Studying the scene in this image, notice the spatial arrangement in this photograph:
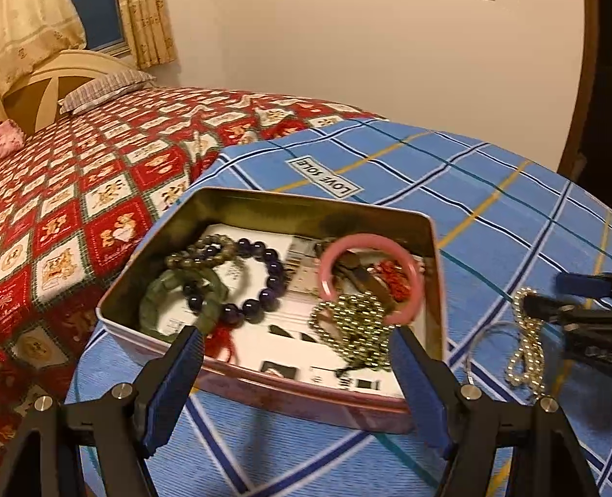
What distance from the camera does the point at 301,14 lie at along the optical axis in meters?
1.34

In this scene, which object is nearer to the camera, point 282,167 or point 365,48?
point 282,167

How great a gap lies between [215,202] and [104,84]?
1806mm

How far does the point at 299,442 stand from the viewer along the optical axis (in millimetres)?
136

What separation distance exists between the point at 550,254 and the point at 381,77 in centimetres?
136.9

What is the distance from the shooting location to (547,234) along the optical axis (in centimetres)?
25.0

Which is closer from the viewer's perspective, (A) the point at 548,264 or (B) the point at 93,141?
(A) the point at 548,264

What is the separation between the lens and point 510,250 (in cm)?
24.0

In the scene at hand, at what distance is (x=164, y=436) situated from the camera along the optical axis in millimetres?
65

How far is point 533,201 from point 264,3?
1.98 m

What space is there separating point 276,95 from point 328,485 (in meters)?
0.87

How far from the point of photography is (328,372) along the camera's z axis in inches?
6.61

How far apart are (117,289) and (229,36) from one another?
2.38 meters

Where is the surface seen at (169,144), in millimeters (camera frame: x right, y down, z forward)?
(-241, -187, 469)

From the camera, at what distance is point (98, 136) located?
69.0cm

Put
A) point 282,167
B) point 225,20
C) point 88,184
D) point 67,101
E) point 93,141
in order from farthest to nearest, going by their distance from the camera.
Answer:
point 225,20 > point 67,101 > point 93,141 > point 88,184 > point 282,167

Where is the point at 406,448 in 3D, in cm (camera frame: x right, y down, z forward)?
(5.6, 10.9, 13.0)

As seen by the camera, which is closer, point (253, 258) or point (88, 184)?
point (253, 258)

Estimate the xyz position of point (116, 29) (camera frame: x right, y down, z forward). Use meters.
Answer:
(-1.325, -1.577, 1.370)

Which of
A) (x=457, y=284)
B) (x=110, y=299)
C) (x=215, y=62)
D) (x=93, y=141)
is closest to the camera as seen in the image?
(x=110, y=299)

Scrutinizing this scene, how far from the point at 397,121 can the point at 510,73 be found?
25.60 inches

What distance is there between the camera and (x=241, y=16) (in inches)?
63.78

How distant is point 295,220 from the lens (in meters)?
0.25
